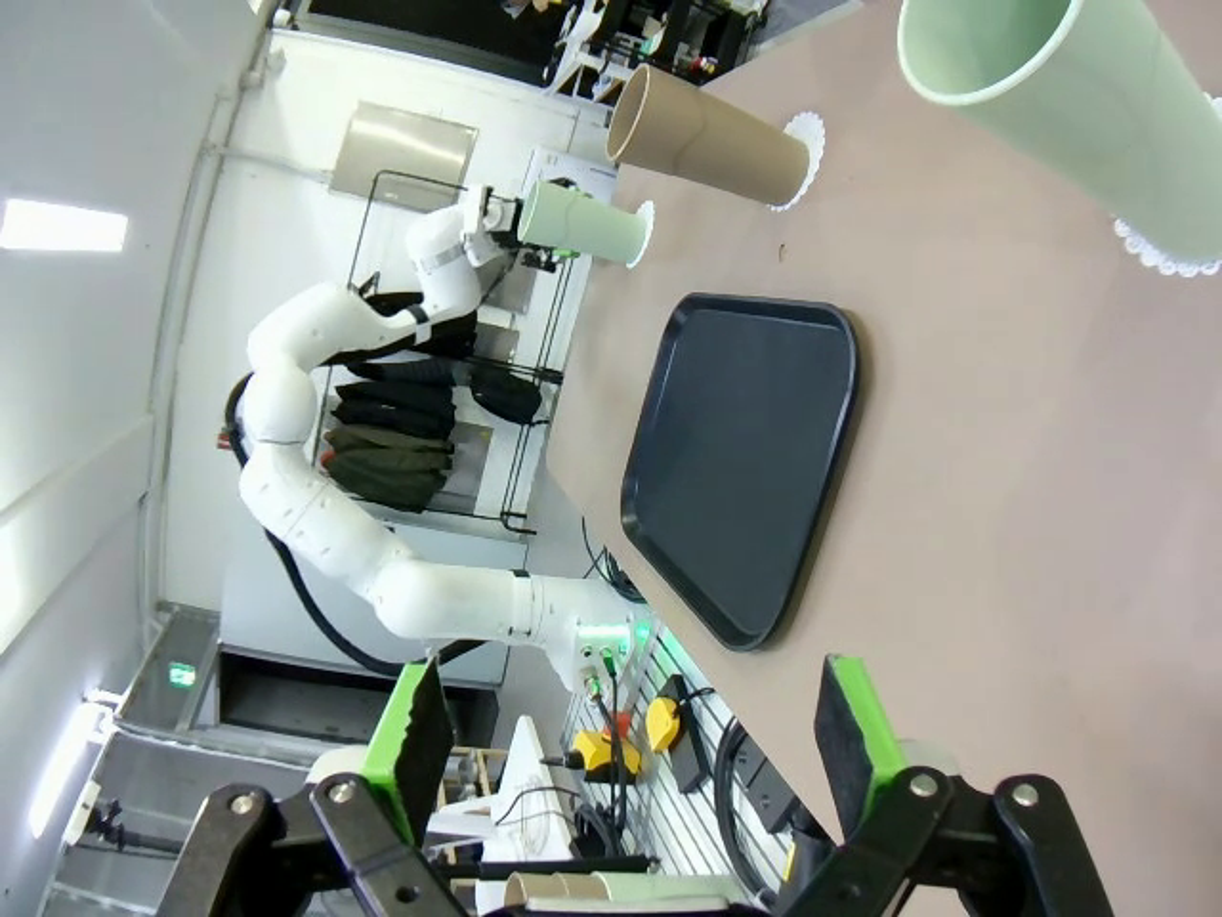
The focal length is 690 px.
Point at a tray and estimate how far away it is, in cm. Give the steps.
Position in the image: (736, 457)
Edge pixels: (694, 612), (778, 301)
Size in pixels = √((778 − 694)² + (612 − 301)²) = 322 px
Actual size ≈ 26.6 cm
Distance = focal length × actual size / size in pixels = 690 × 26.6 / 322 = 57.0 cm
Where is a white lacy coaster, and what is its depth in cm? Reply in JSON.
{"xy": [804, 125], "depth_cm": 54.5}
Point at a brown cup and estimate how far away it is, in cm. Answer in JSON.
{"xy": [673, 128], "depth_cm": 48.3}
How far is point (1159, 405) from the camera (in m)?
0.23
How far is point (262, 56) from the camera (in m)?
3.35
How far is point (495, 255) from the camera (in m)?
1.06
